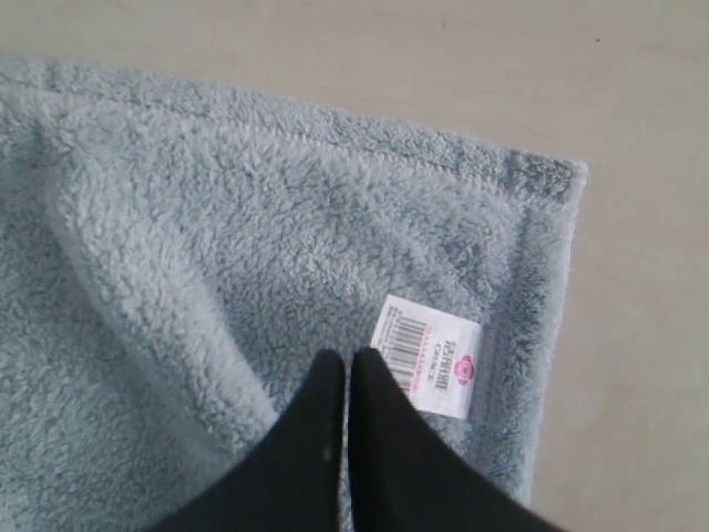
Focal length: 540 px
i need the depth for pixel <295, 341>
18 centimeters
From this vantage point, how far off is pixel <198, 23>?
19 centimeters
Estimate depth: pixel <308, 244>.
18 centimeters
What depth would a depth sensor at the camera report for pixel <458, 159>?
19 centimeters
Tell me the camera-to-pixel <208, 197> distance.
18 centimeters
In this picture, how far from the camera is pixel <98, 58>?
19 centimeters
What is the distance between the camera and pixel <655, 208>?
20 centimeters
